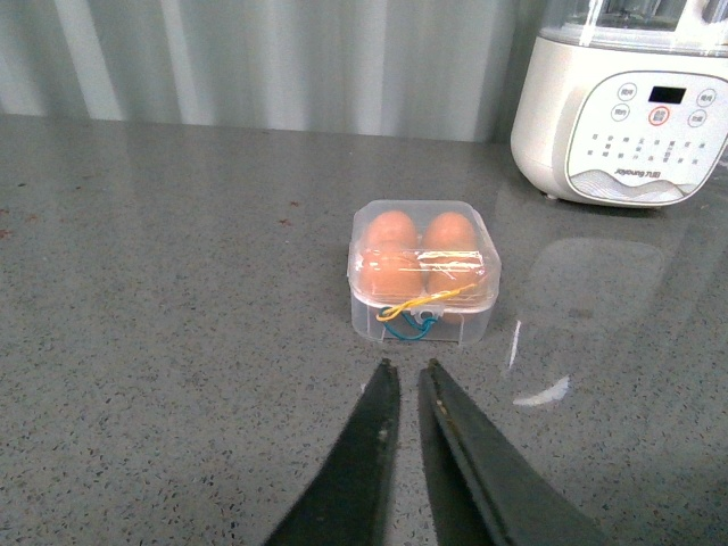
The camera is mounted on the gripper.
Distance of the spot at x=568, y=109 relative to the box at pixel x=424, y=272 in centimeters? 29.0
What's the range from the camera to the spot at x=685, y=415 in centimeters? 26.2
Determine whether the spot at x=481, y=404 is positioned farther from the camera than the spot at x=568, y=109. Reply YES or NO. NO.
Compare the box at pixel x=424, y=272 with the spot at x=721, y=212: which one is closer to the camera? box at pixel x=424, y=272
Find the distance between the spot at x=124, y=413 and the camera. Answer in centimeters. 24.6
